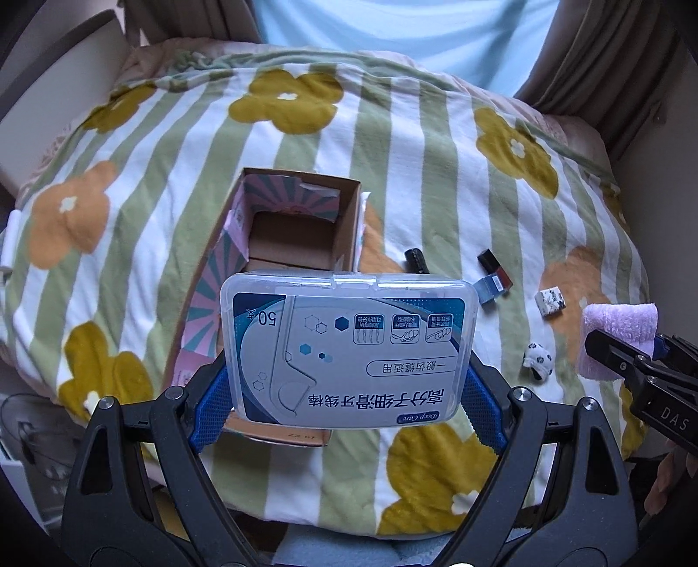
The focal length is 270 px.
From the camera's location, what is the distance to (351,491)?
0.902 ft

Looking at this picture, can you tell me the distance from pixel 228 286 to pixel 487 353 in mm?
401

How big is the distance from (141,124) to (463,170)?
0.78 meters

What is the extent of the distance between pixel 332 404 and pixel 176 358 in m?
0.24

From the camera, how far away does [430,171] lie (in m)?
0.46

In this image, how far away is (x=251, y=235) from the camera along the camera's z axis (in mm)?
423

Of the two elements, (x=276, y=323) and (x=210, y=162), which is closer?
(x=276, y=323)

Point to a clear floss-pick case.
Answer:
(346,347)

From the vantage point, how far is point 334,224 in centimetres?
43.7

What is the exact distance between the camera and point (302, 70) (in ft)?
1.84

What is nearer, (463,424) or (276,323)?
(276,323)

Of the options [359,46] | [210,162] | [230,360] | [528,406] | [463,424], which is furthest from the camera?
[359,46]

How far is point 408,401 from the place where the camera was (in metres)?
0.09

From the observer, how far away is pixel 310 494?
272mm

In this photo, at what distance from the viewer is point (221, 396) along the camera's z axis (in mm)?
81

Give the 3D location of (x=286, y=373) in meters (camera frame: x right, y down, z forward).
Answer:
(-0.021, 0.035, 0.085)

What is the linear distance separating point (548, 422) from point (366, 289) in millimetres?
76

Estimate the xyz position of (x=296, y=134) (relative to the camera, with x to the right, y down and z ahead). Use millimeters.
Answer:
(-103, -271, 477)
